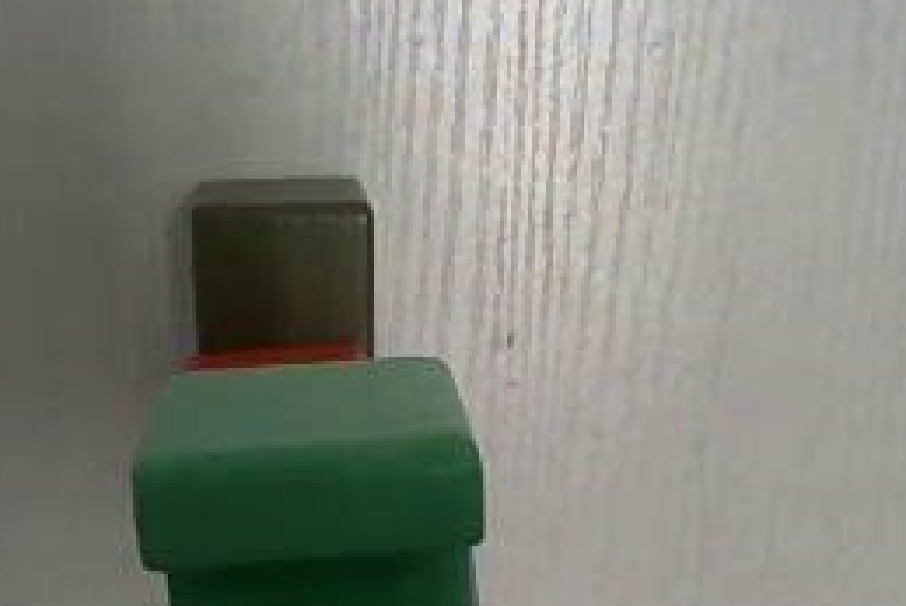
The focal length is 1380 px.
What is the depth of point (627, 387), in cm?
26.4
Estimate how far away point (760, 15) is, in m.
0.24
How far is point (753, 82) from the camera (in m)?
0.24
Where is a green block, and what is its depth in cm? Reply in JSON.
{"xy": [337, 457], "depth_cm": 12.0}
